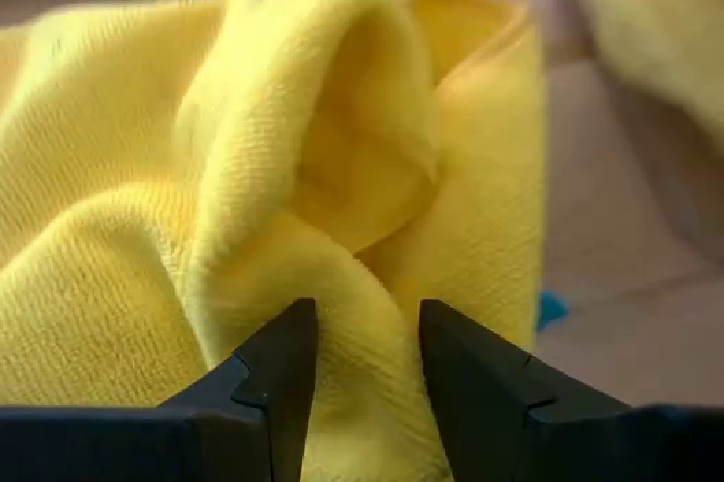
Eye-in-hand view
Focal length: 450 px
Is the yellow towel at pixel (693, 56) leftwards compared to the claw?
No.

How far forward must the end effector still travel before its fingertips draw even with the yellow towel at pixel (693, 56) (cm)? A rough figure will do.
About 6 cm, forward only.

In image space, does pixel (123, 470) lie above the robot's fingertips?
No.

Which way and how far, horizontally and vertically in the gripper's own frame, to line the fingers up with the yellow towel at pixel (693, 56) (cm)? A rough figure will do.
Go 11 cm to the right and 6 cm up.

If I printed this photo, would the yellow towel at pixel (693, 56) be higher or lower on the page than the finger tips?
In the photo, the yellow towel at pixel (693, 56) appears higher than the finger tips.

